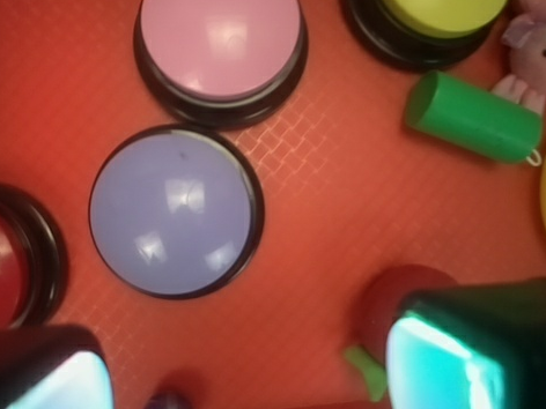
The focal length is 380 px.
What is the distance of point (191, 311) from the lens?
7.83 inches

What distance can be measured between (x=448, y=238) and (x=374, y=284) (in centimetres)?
5.5

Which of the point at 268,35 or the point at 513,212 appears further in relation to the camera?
the point at 513,212

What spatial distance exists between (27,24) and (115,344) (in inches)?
6.90

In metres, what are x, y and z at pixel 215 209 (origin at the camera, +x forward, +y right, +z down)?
(0.165, -0.025, 0.002)

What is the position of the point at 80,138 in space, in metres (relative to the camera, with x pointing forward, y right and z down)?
(0.190, -0.099, -0.034)

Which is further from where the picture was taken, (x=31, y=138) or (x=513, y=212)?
(x=513, y=212)

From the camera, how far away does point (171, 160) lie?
0.531ft

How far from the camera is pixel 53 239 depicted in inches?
7.18

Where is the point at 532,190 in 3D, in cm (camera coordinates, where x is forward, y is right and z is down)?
(22.0, 15.1, -0.9)

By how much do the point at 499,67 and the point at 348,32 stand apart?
8.9 cm

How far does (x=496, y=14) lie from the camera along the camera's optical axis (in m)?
0.18

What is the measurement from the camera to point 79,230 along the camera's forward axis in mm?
191

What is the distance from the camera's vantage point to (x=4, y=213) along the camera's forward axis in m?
0.17

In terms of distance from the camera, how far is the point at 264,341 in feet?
0.67

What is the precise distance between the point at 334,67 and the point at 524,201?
134 millimetres

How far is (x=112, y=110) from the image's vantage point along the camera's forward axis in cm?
19.2

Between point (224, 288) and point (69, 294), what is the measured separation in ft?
0.27

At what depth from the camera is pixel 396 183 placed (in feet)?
0.69

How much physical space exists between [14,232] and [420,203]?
0.673 ft
